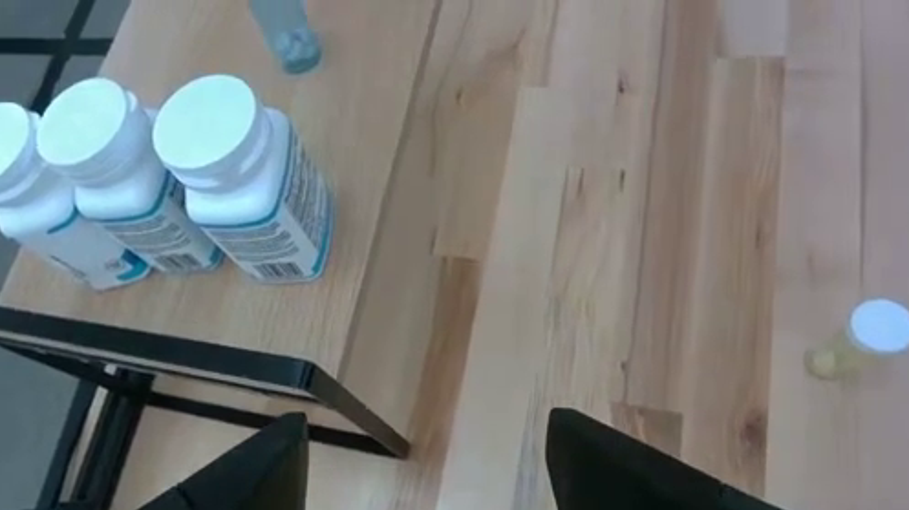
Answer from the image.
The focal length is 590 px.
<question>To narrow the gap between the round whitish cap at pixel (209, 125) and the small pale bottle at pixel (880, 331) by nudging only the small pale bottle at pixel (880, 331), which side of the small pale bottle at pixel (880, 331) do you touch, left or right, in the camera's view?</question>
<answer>right</answer>
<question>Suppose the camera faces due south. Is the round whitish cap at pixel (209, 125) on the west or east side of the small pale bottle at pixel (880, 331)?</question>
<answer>east</answer>
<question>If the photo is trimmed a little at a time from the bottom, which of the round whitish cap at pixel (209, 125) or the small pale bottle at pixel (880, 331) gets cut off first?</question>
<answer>the small pale bottle</answer>
